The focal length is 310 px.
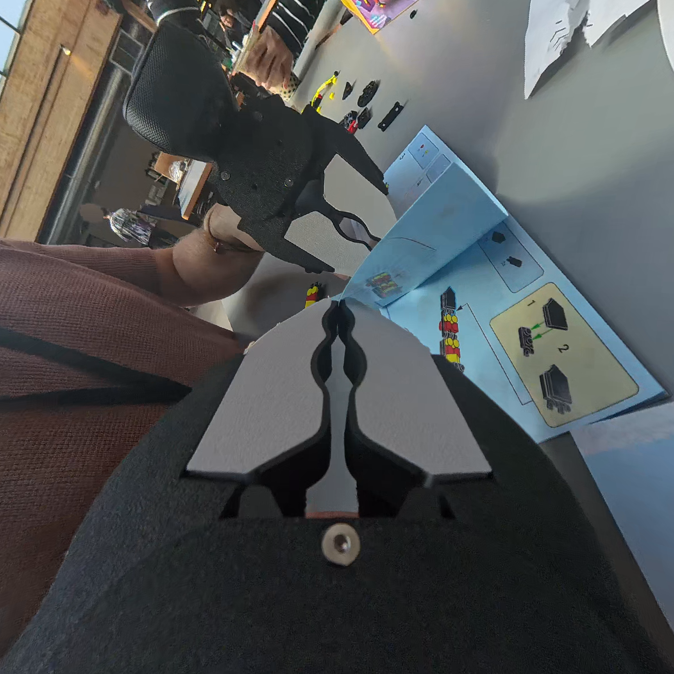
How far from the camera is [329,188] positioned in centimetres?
19.8

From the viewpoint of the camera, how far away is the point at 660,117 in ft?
0.434

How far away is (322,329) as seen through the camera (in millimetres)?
106

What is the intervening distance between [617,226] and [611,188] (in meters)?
0.021

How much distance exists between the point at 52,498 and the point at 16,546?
0.092ft

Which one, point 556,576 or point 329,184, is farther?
point 329,184

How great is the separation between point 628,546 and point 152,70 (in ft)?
0.775

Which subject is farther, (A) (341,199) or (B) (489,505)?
(A) (341,199)

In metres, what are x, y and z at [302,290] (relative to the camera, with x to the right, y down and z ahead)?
(-0.040, -0.055, 0.353)

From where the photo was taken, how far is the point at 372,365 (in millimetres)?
91

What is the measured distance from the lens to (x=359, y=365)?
0.315 ft

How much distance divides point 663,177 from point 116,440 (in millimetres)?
371

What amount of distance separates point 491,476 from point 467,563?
0.020m

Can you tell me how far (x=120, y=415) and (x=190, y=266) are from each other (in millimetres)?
196

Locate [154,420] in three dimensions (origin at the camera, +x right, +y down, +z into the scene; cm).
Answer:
(-16.4, 7.3, 28.7)

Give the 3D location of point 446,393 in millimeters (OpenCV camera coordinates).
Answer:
(28, 14, 82)

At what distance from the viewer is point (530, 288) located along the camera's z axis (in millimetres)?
153

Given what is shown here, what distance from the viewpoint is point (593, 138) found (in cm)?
15.2

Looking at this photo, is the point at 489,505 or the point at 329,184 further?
the point at 329,184

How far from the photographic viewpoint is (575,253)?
14.3 cm

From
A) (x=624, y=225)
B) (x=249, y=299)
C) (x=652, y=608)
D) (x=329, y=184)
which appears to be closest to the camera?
(x=652, y=608)

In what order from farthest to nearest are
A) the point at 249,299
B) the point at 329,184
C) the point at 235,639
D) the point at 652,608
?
1. the point at 249,299
2. the point at 329,184
3. the point at 652,608
4. the point at 235,639

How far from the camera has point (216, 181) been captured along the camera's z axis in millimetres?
203
